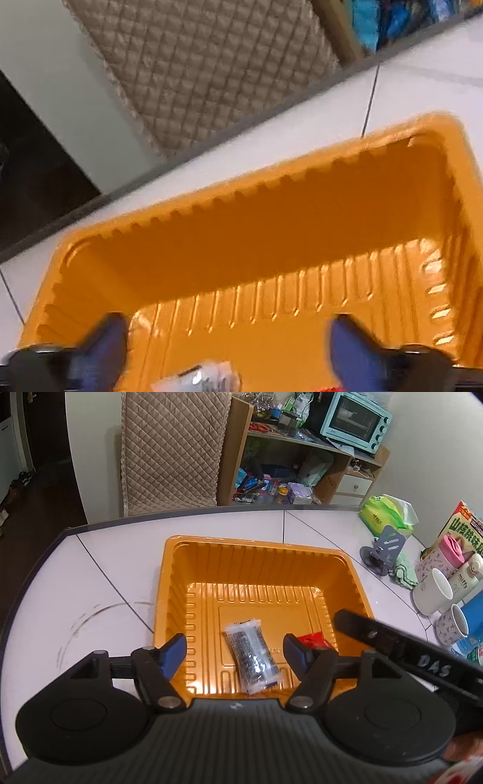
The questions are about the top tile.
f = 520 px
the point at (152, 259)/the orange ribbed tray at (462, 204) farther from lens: the point at (152, 259)
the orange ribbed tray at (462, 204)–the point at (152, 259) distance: 20cm
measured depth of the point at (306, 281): 32cm
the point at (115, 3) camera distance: 95cm
